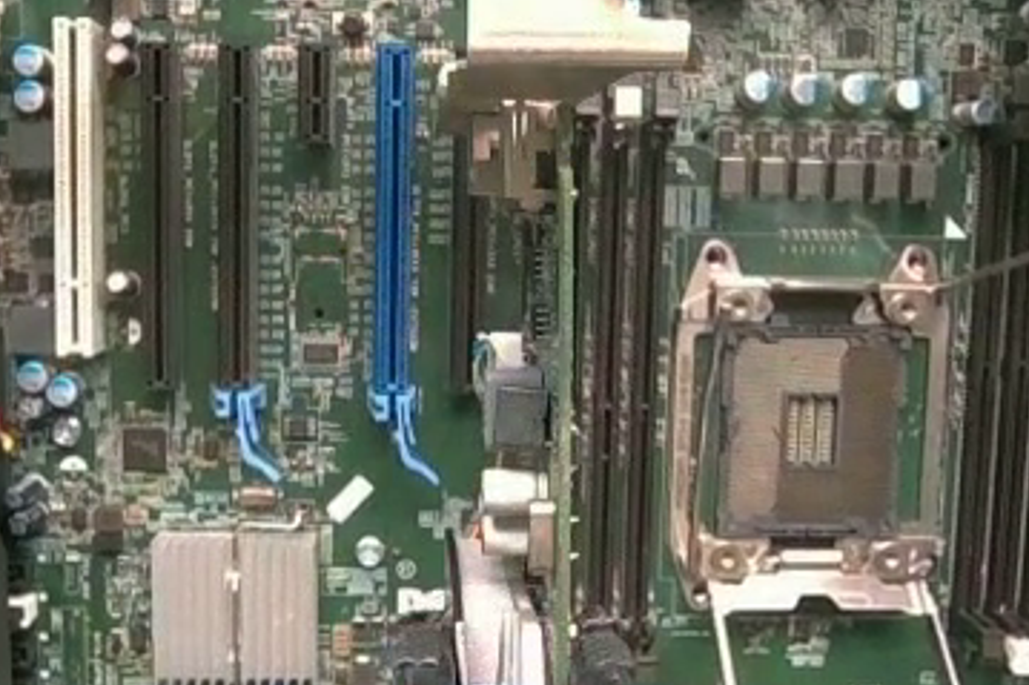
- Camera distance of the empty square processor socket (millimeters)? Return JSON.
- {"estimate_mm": 311}
